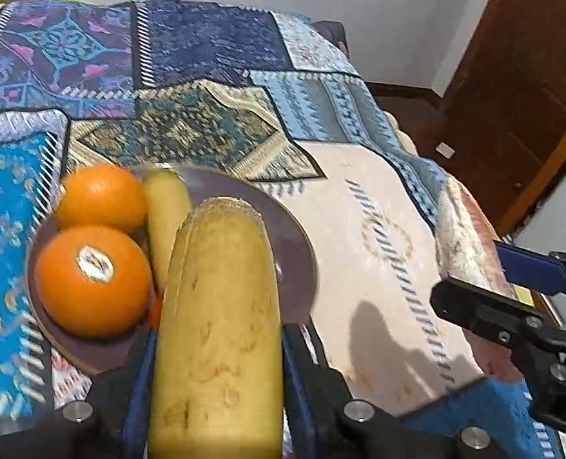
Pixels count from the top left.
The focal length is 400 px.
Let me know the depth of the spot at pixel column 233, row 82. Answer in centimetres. 46.3
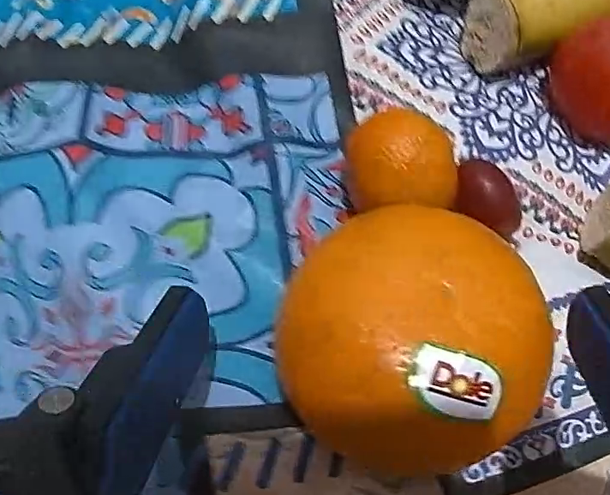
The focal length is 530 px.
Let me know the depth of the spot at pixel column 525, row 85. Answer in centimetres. 19.2
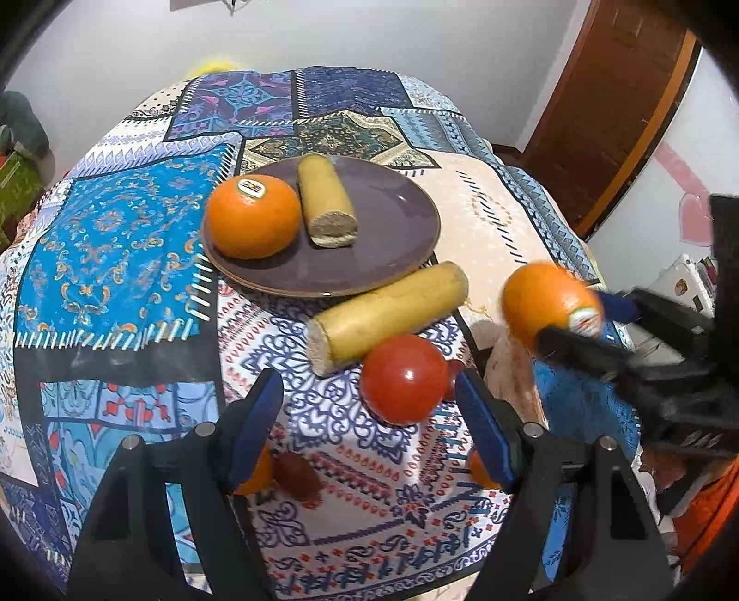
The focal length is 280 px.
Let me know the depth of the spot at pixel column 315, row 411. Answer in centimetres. 14.8
